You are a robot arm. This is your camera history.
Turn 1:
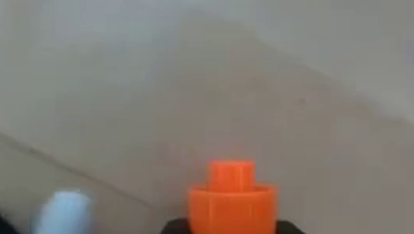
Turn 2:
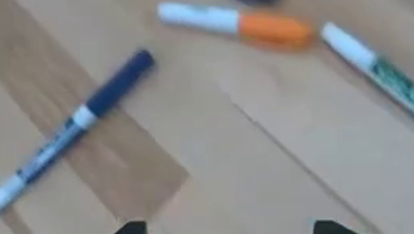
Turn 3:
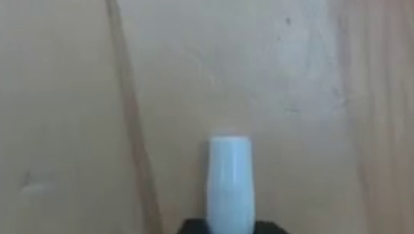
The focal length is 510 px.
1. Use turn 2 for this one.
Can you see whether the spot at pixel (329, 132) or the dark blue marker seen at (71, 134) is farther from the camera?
dark blue marker seen at (71, 134)
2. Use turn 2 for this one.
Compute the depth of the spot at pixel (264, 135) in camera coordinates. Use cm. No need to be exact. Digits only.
26
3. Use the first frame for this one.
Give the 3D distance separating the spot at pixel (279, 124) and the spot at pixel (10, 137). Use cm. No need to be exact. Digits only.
6
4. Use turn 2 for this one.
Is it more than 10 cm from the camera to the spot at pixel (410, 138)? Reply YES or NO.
YES.
